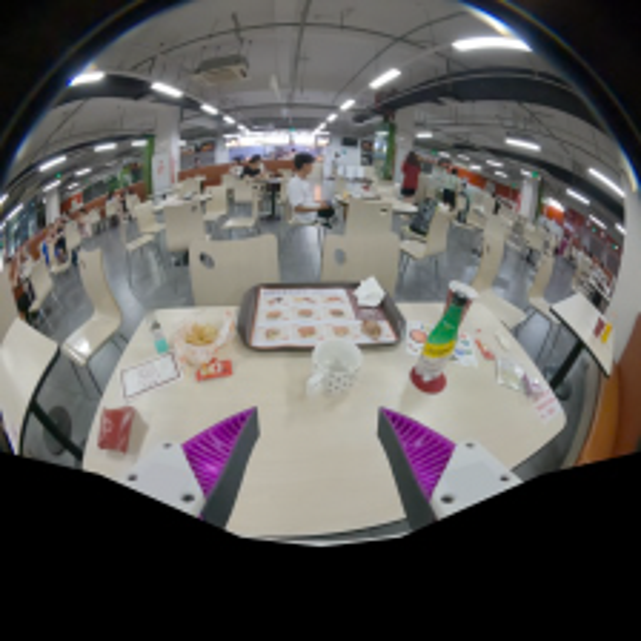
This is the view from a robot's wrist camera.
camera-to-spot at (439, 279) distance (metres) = 2.69
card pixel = (147, 376)
